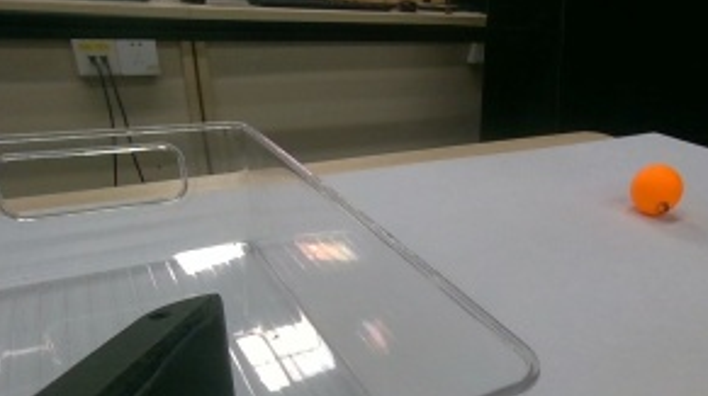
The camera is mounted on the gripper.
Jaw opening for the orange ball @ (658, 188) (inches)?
In reality, the orange ball @ (658, 188) is 1.6 inches wide.
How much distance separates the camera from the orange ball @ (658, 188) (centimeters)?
In this image, the depth of the orange ball @ (658, 188) is roughly 41.5 centimeters.
